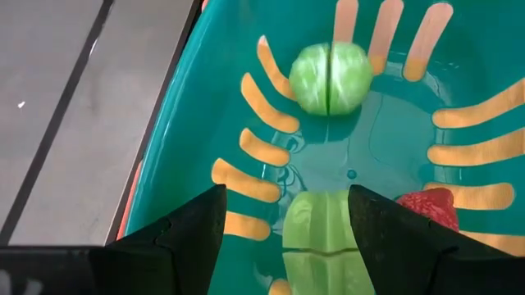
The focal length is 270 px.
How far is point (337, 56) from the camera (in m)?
0.158
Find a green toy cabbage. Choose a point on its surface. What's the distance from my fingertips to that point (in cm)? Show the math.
Where the fingertips would meet: pixel (289, 196), depth ≈ 11.0 cm
Green toy cabbage: pixel (330, 88), depth ≈ 15.8 cm
Ahead = object depth - fingertip depth = 15.8 - 11.0 = 4.8 cm
Right of the fingertips ≈ 2.9 cm
Down from the fingertips ≈ -5.6 cm
Distance = sqrt(ahead^2 + right^2 + down^2) = sqrt(4.8^2 + 2.9^2 + (-5.6)^2) = 7.9 cm
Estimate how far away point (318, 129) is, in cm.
19.1
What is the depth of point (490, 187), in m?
0.141
